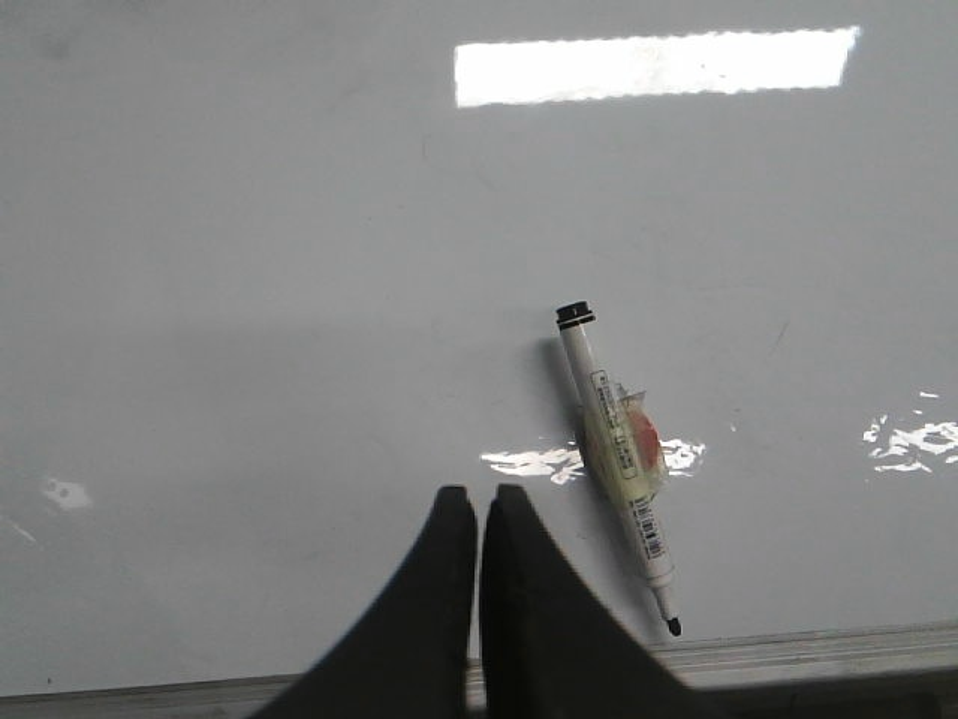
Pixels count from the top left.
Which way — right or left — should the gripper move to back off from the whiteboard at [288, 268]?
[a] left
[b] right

b

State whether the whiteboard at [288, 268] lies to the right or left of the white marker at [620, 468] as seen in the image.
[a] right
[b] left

b

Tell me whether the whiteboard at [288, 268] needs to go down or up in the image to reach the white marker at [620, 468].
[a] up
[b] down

b

